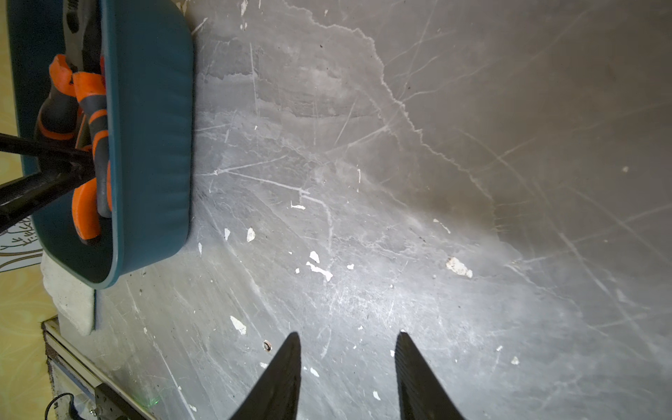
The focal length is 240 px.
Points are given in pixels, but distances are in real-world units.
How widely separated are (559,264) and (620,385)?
0.210 feet

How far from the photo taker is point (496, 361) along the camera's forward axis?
0.465ft

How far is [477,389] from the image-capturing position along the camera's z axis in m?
0.148

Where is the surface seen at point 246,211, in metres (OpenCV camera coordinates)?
(-0.084, 0.001, 0.206)

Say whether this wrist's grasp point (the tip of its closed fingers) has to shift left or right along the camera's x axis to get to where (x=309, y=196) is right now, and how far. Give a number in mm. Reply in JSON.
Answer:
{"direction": "left", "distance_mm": 25}

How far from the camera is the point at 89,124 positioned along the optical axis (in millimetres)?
181

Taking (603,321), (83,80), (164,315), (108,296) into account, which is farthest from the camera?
(108,296)

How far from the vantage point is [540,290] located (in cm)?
12.8

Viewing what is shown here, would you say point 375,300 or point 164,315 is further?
point 164,315

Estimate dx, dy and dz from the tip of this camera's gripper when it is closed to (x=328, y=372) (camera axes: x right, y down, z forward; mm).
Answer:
(-12, 72, 98)

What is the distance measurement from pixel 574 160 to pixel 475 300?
8.5cm

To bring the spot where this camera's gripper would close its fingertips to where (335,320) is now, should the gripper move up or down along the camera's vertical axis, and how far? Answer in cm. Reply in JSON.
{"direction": "down", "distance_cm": 2.9}

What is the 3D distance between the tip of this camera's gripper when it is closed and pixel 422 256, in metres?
0.079

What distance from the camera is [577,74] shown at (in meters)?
0.112

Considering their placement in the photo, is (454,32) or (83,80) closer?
(454,32)

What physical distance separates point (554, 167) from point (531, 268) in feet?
0.167

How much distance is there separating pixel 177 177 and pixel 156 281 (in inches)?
5.61

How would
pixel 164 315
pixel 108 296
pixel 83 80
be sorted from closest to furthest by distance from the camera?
pixel 83 80, pixel 164 315, pixel 108 296

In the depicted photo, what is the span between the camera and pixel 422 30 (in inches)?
5.33

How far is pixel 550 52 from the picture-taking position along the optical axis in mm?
115

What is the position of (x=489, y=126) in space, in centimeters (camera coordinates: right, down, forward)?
(8.0, -4.3, 12.9)

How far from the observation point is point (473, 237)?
138 millimetres

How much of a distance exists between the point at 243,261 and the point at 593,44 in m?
0.258

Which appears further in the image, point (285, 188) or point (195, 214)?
point (195, 214)

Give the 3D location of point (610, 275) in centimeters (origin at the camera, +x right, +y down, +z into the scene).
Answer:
(13.2, 3.0, 11.6)

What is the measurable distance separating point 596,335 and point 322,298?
159 millimetres

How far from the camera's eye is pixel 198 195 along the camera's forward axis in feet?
0.748
